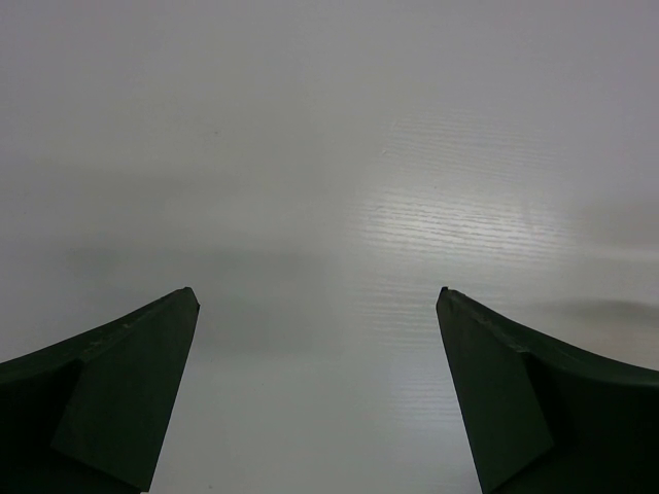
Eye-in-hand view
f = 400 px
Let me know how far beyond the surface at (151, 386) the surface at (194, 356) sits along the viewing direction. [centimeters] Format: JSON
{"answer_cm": 17.0}

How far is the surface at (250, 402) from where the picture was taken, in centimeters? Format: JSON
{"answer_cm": 29.0}

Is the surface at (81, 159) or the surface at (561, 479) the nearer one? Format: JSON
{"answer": "surface at (561, 479)"}

